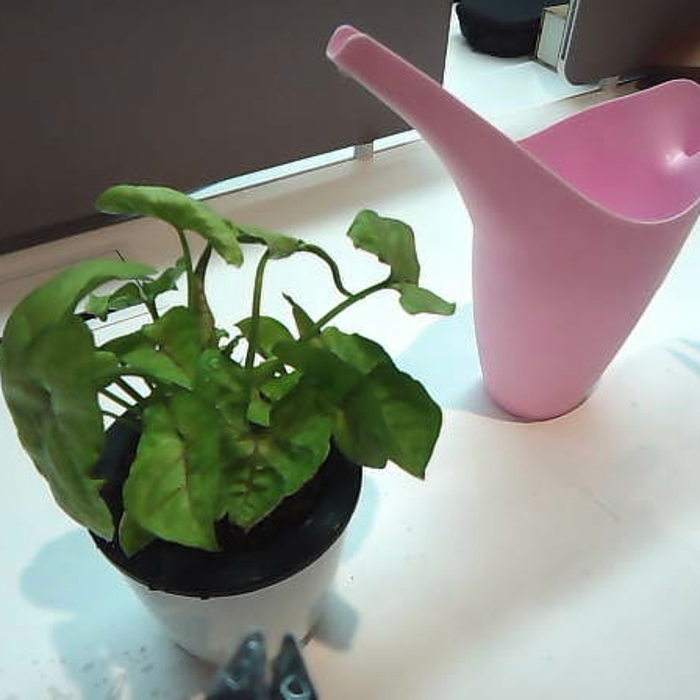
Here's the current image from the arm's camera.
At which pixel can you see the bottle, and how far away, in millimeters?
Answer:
not found
